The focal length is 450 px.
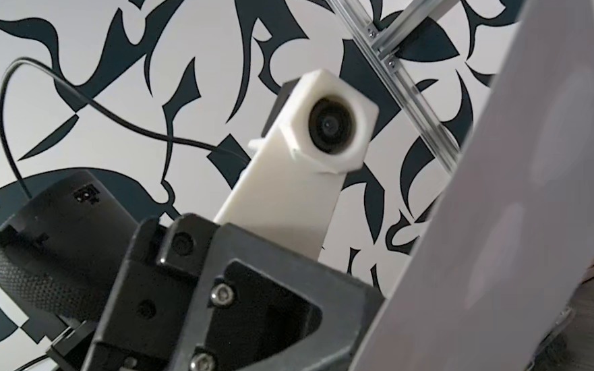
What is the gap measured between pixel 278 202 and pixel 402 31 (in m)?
0.680

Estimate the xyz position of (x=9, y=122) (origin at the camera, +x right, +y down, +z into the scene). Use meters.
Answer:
(-0.403, -0.075, 0.718)

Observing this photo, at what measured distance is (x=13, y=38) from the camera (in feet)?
2.409

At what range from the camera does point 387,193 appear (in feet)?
2.845

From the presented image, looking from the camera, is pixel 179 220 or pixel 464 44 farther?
pixel 464 44

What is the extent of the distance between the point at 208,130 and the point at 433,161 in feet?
1.418

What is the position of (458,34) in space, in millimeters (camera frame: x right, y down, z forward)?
(256, -216, 729)

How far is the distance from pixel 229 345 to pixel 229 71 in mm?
712

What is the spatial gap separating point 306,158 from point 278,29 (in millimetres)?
708

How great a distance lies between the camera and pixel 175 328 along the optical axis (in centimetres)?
15.6

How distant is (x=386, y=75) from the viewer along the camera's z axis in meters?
0.880

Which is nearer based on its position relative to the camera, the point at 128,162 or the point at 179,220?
the point at 179,220

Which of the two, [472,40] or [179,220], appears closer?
[179,220]

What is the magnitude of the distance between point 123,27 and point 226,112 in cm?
18.4

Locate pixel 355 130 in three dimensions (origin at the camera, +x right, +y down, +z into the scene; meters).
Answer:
(0.024, -0.019, 0.182)

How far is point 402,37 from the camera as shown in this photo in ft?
2.618

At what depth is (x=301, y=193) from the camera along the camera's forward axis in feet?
0.586

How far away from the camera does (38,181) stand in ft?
2.351

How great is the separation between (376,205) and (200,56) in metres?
0.383

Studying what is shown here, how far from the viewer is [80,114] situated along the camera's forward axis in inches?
29.29

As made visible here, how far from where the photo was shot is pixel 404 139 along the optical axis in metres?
0.888
